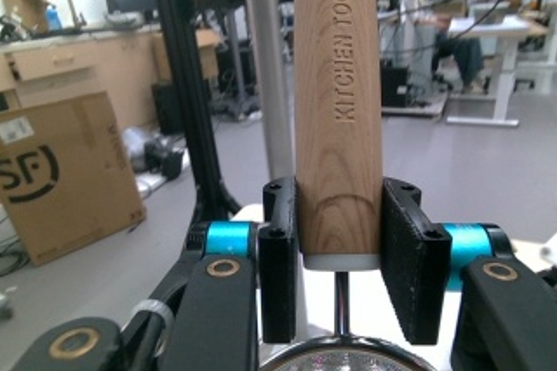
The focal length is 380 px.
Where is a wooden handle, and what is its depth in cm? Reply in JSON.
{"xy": [335, 30], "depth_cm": 10.2}
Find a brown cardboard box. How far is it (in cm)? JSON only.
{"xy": [51, 150], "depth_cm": 152.2}
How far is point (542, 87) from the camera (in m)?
3.695
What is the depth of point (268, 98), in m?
0.245
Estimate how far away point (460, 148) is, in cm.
242.4
